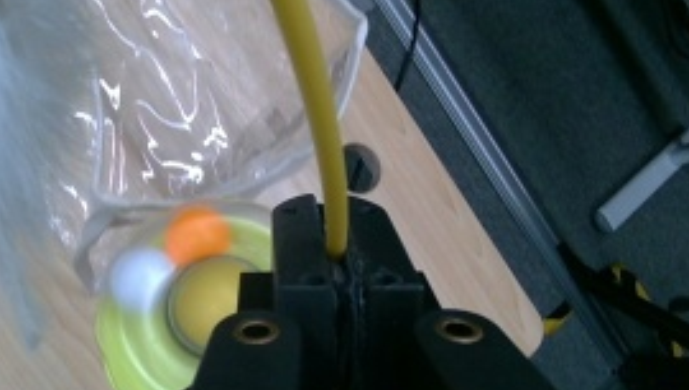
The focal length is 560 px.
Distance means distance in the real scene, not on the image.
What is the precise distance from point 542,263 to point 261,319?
1.53 metres

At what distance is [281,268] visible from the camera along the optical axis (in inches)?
3.27

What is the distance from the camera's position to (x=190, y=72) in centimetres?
47.2

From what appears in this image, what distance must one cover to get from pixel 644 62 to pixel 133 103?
1.79m

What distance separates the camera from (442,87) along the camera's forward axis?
4.757ft

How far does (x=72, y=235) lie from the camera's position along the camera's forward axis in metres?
0.40

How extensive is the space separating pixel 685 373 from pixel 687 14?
115.2cm

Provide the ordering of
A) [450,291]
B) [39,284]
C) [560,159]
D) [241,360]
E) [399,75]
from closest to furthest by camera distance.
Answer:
[241,360], [39,284], [450,291], [399,75], [560,159]

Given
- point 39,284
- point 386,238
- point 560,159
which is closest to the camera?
point 386,238

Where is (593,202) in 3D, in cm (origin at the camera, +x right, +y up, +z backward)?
(67.4, -2.2, -160.4)

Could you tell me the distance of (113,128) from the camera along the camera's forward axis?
0.43 metres

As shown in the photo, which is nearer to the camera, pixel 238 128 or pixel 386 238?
pixel 386 238

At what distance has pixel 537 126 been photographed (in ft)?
5.16

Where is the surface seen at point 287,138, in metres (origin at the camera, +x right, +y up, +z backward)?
(-0.052, 0.050, -0.491)

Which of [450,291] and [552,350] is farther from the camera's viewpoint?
[552,350]

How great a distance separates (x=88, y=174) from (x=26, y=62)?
0.332ft

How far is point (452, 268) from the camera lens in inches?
21.74

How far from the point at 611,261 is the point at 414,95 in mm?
708

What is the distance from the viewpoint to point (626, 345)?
5.060ft

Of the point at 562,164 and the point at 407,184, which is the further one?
the point at 562,164

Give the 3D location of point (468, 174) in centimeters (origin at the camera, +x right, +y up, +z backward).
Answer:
(31.0, 5.2, -146.4)

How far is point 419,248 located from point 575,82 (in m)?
1.33

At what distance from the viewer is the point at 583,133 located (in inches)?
64.61
